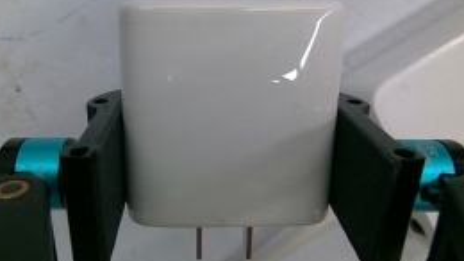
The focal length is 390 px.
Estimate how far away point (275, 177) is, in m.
0.096
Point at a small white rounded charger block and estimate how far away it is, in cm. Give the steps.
Pixel: (232, 61)
Endpoints: (231, 0), (231, 224)
Apparent size = 224 − 0 = 224 px
True size ≈ 5.5 cm
Distance = focal length × true size / apparent size = 390 × 5.5 / 224 = 9.6 cm
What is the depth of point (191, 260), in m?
0.173
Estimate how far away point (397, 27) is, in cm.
16.5
